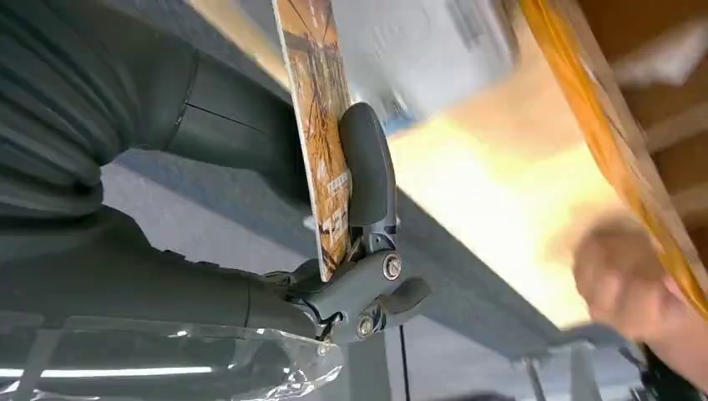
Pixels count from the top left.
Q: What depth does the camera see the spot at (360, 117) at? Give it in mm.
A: Roughly 118 mm from the viewpoint.
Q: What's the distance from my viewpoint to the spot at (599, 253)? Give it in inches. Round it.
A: The spot at (599, 253) sits about 12 in away.
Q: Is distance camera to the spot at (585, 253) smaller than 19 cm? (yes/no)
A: no
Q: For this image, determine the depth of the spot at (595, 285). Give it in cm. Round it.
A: Looks like 30 cm.
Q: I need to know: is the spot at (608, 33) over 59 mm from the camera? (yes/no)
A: yes
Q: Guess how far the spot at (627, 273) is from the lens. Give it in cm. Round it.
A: Close to 28 cm.
